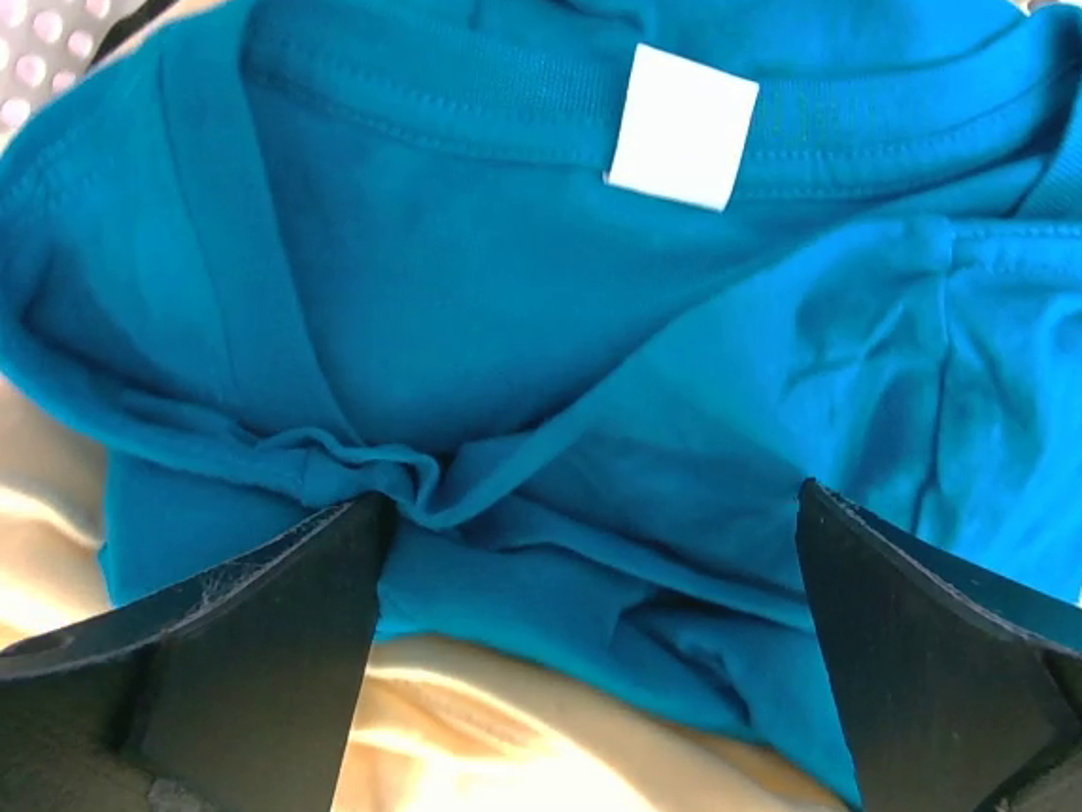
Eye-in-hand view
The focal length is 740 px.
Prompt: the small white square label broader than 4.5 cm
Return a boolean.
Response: false

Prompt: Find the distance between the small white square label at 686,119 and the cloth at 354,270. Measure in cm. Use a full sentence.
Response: The vector from the small white square label at 686,119 to the cloth at 354,270 has a length of 6.9 cm.

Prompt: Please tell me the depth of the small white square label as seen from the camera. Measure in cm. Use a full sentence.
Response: The small white square label sits 13.8 cm from the camera.

